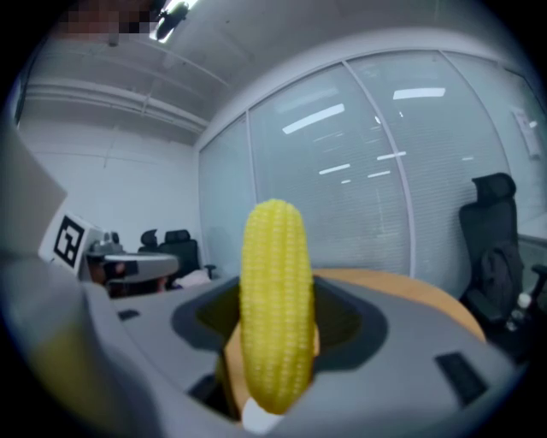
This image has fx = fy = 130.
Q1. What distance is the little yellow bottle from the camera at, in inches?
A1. little yellow bottle not found

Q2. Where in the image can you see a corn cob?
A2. <275, 317>

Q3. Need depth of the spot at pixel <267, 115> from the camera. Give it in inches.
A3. 41.3

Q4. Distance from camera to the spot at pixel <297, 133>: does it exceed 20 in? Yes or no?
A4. yes

